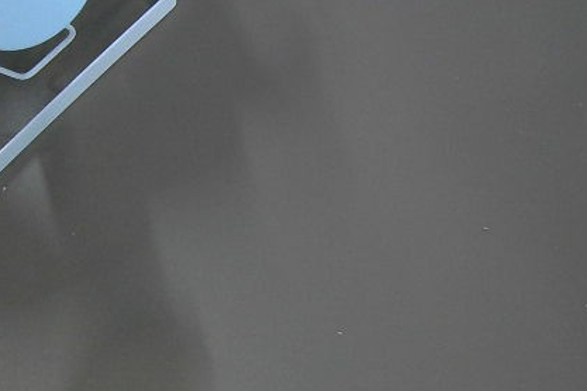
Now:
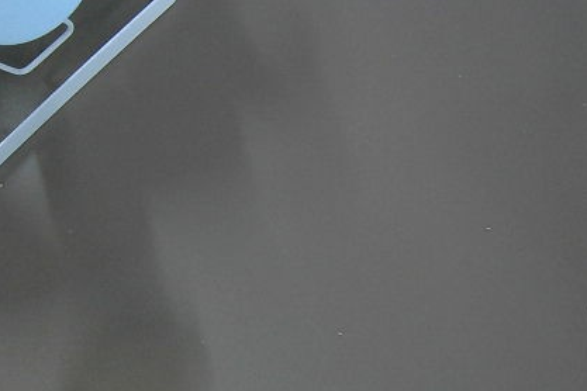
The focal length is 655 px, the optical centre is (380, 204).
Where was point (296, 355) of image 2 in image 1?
[296, 354]
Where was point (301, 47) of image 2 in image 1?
[300, 50]
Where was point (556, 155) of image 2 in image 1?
[552, 155]
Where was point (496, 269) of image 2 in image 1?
[493, 268]
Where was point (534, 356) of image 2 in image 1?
[531, 354]
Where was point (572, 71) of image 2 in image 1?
[567, 72]
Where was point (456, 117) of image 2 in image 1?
[453, 118]
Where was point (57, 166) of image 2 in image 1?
[59, 169]
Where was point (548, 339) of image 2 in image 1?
[545, 337]
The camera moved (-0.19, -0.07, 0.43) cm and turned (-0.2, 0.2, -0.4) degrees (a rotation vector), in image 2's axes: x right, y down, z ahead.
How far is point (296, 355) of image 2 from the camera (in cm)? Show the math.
Match in image 1: (296, 354)
Lens distortion: small
Without the rotation = (296, 354) rotated by (0.2, -0.2, 0.4) degrees = (293, 351)
Disparity in y = 351 - 355 = -4 px, too small to triangulate
Depth ≈ 36.4 cm
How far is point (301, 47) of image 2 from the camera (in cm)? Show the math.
Match in image 1: (300, 50)
Lens distortion: small
Without the rotation = (300, 50) rotated by (0.2, -0.2, 0.4) degrees = (299, 47)
Disparity in x = 299 - 301 = -2 px, too small to triangulate
Depth ≈ 38.3 cm
